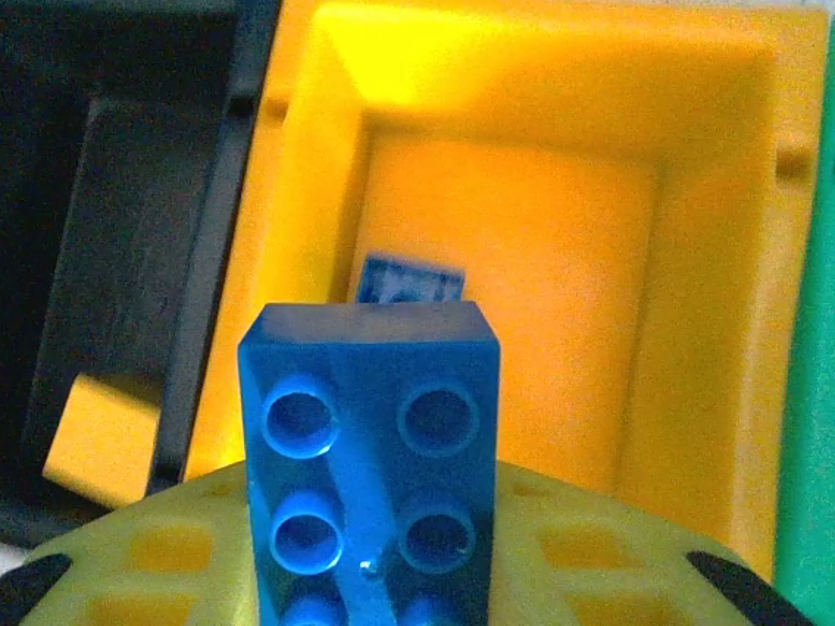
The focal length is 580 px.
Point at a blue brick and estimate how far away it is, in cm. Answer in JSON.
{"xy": [372, 398], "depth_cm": 7.0}
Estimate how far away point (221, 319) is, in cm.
13.4
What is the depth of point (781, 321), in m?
0.113
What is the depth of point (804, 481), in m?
0.108
